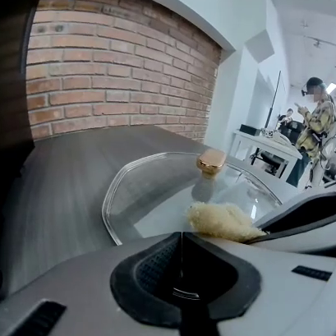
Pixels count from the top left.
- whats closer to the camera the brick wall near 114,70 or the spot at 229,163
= spot at 229,163
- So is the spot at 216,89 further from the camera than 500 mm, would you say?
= Yes
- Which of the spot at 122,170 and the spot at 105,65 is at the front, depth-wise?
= spot at 122,170
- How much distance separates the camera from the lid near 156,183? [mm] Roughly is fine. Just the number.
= 220
